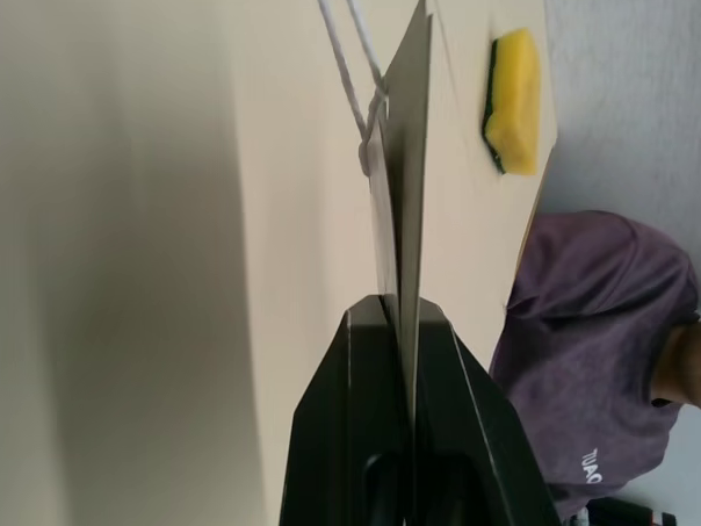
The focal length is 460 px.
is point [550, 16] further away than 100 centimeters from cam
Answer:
no
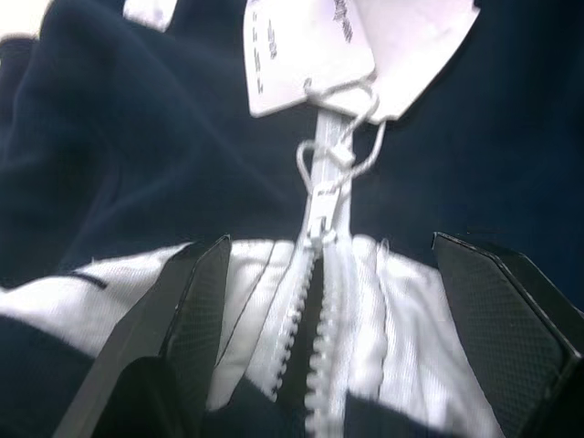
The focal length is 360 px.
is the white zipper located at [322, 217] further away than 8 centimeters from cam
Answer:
yes
